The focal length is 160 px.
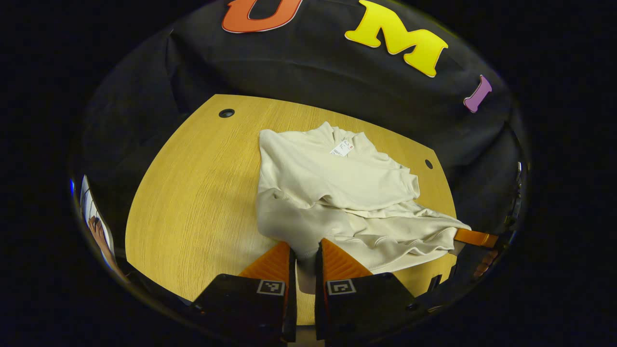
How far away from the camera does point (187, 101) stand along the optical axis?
16.45 inches
